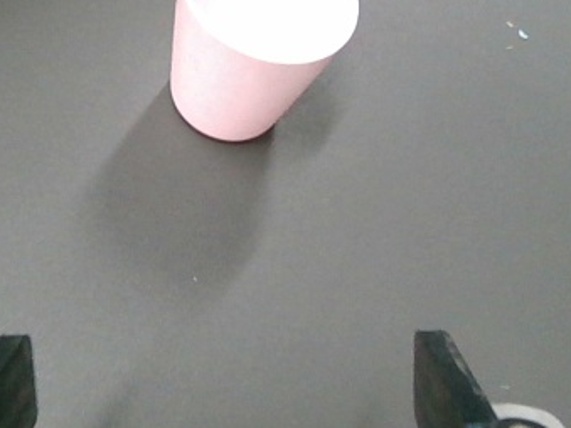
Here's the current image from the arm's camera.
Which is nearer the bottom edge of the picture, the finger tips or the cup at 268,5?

The finger tips

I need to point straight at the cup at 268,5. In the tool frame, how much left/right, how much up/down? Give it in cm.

1.0 to the right, 10.7 up

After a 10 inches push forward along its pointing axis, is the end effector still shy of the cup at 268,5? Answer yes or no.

No

